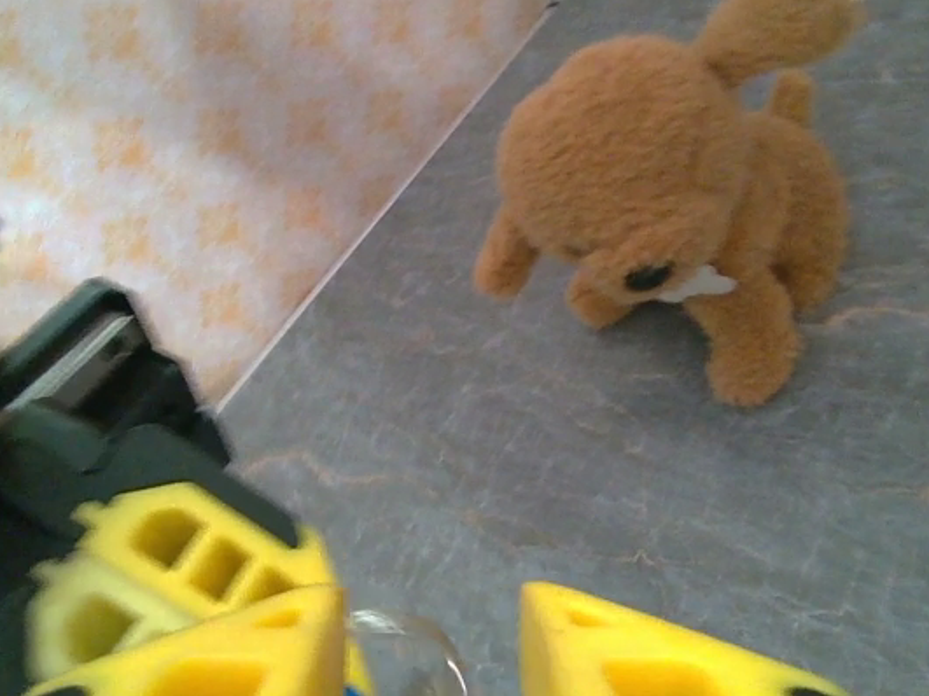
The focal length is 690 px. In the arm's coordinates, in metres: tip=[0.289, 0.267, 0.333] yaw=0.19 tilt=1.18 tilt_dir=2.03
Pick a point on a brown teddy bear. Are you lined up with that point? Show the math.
Brown teddy bear: at (672, 154)
Spot straight below the gripper: below the image
Offset right in the image ≈ 0.039 m
Offset up in the image ≈ 0.218 m
Image right, in the arm's axes = (cos(yaw), sin(yaw)) = (cos(0.19), sin(0.19)) = (0.982, 0.189)
Image up, in the arm's axes = (-sin(yaw), cos(yaw)) = (-0.189, 0.982)
Move = offset right × image right + offset up × image up = 0.039 × (0.982, 0.189) + 0.218 × (-0.189, 0.982) = (-0.003, 0.221) m
New position = tip + move = (0.289, 0.267) + (-0.003, 0.221) = (0.286, 0.488) m
Distance to move = √((-0.003)² + 0.221²) = 0.221 m
Lined up (within 0.02 m)? 0.221 ≥ 0.02, so no
